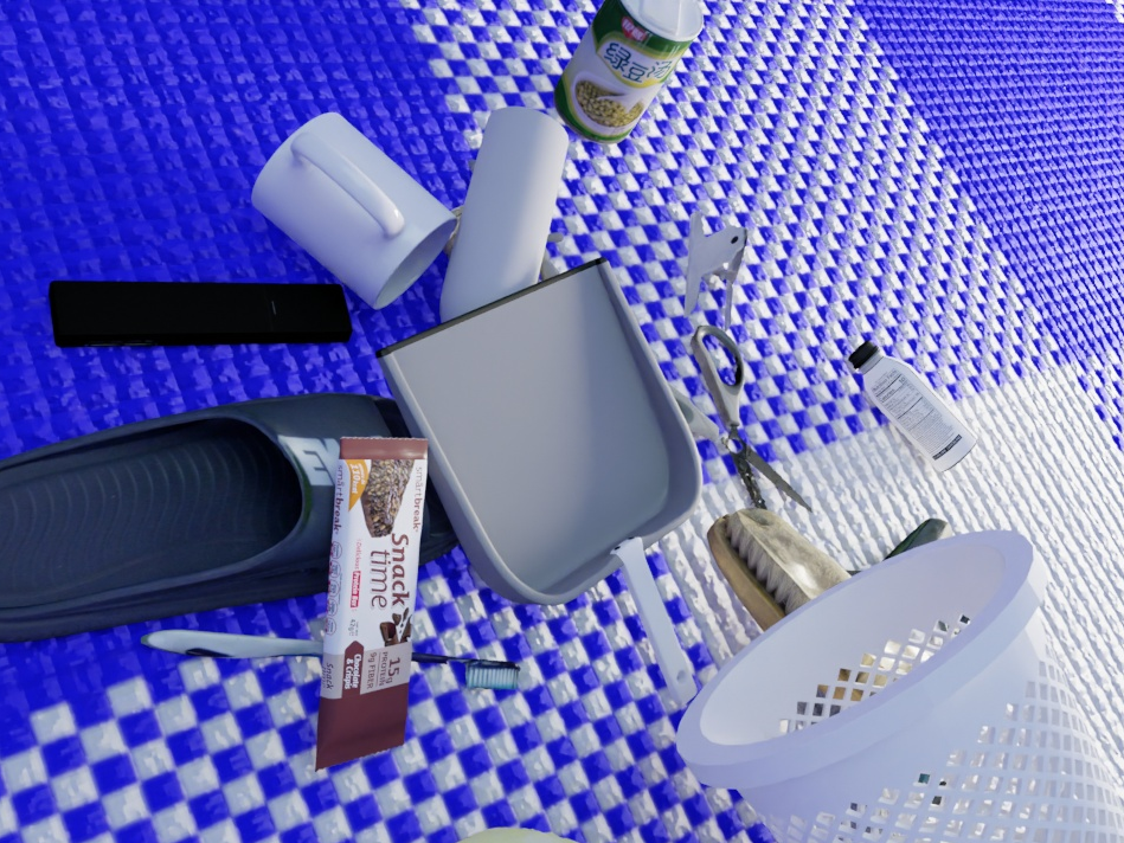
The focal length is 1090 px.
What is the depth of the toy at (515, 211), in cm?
73.2
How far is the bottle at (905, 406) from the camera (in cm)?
84.0
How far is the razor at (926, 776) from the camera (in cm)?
74.3
